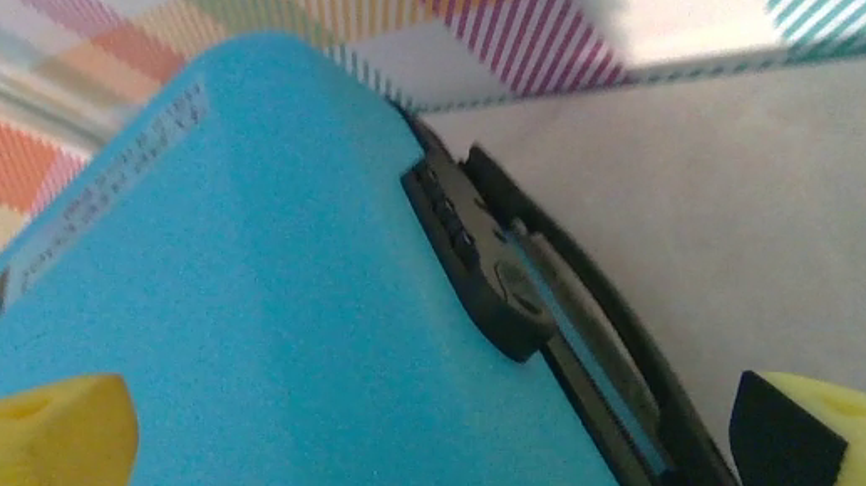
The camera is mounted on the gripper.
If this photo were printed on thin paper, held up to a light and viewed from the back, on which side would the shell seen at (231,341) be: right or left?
right
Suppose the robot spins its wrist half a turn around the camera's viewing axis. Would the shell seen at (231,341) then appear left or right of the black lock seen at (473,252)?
right
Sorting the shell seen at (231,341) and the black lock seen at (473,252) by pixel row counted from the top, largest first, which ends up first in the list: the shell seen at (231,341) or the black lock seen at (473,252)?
the shell
